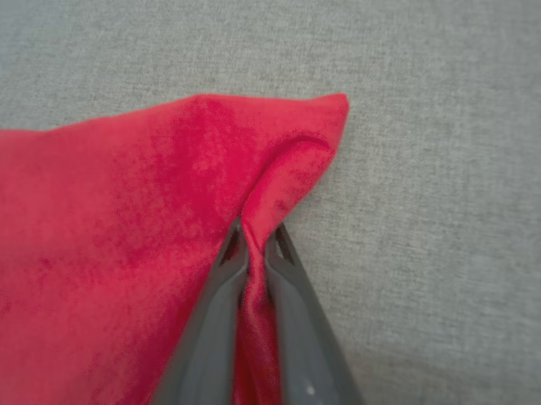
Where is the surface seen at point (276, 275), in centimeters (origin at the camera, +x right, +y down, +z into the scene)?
(0.2, 2.0, 7.5)

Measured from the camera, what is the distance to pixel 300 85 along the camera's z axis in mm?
115

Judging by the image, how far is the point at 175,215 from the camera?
0.10 metres

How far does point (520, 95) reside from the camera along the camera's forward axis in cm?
10.7

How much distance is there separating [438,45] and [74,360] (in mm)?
186

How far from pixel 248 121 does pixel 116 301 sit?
0.272 feet

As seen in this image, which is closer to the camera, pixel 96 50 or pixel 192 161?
pixel 192 161

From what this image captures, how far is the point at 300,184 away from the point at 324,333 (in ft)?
0.17

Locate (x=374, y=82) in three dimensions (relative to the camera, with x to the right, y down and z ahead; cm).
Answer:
(4.1, -4.7, 11.3)

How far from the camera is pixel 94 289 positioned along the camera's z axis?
10.2 cm

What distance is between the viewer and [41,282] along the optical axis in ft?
0.34

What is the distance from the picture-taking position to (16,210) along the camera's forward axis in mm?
106

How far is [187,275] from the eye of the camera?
0.10 metres

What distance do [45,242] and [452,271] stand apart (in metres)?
0.15

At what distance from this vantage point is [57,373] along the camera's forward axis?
3.74 inches

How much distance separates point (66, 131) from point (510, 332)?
0.18 meters

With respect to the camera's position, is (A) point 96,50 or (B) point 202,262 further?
(A) point 96,50

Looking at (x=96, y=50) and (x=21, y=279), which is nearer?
(x=21, y=279)

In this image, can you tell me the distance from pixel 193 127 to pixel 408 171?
0.259 feet

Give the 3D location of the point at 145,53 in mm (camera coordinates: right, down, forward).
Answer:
(-60, -71, 127)

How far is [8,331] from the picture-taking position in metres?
0.10
